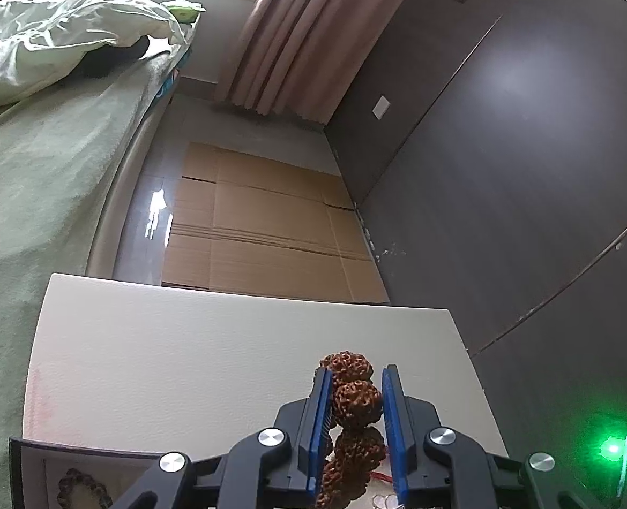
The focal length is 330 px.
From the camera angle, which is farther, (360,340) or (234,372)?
(360,340)

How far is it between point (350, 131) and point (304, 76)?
361 mm

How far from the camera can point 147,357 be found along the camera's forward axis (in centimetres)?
21.8

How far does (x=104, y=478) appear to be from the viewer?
0.461ft

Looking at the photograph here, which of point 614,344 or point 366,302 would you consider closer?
point 614,344

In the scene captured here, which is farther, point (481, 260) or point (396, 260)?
point (396, 260)

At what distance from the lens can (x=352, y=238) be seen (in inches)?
47.05

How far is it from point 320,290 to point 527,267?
57.2 centimetres

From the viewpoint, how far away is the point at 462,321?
771 mm

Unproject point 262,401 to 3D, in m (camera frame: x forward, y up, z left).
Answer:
(0.233, -0.111, 0.042)

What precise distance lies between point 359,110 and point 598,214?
3.825 feet

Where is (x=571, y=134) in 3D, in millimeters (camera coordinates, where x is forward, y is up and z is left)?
(536, 294, -559)

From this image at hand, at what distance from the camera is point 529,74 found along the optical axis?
64.1cm

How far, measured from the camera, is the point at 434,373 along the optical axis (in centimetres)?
31.6

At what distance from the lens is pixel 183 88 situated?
1413mm

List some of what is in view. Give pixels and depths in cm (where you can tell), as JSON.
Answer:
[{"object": "dark open box", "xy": [31, 486]}, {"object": "dark wardrobe", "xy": [545, 165], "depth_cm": 60.0}, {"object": "white table", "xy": [170, 352], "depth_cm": 22.9}]

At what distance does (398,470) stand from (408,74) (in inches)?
53.25

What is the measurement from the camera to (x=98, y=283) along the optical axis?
23.6cm
